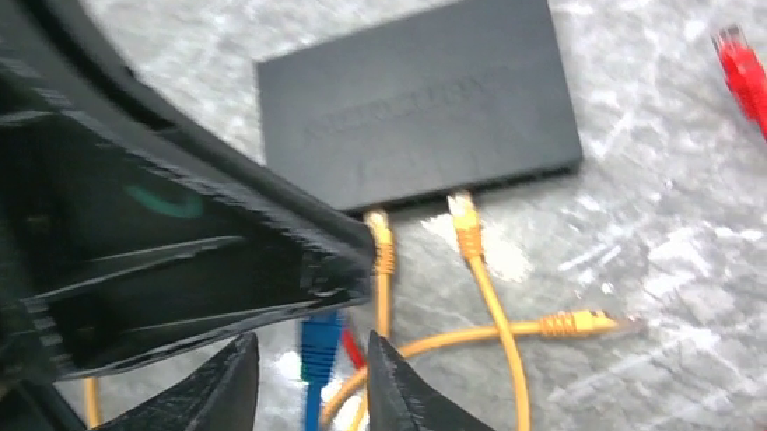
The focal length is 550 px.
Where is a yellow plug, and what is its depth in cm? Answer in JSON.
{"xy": [466, 220], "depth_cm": 27.2}
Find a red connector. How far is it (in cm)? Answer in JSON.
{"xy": [746, 80], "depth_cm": 23.8}
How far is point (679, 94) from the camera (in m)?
0.266
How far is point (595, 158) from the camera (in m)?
0.274
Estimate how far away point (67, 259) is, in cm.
13.4
